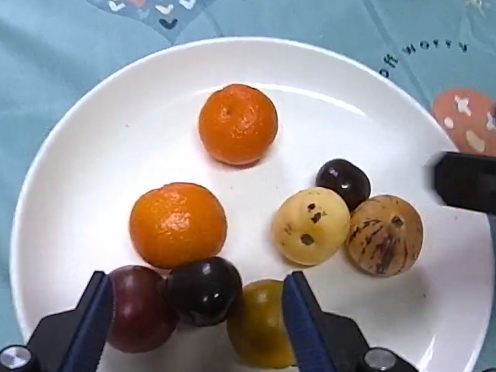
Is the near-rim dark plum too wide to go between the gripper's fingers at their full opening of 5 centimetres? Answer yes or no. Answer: No.
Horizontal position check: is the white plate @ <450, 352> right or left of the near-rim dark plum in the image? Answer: Right.
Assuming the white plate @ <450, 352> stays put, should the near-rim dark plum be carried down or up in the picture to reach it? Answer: Down.
